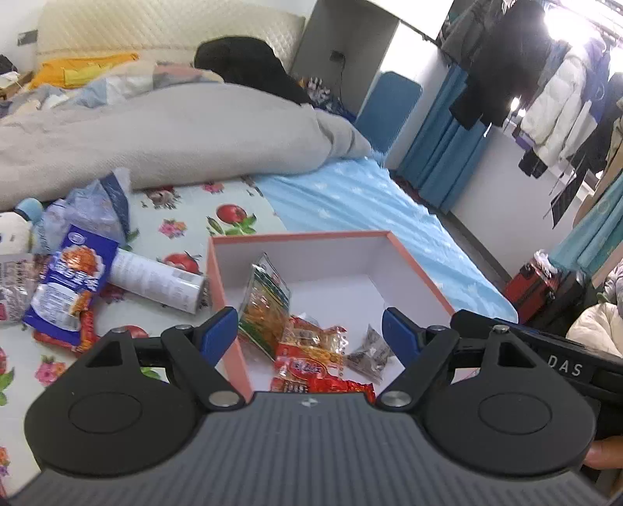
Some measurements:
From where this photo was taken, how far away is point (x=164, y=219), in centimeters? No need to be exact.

53 cm

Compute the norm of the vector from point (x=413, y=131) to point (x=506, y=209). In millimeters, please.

1024 mm

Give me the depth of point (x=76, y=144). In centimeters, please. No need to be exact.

49 cm

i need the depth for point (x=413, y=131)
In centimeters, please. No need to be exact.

228 cm

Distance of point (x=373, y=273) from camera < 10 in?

no

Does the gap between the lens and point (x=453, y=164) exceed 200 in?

no

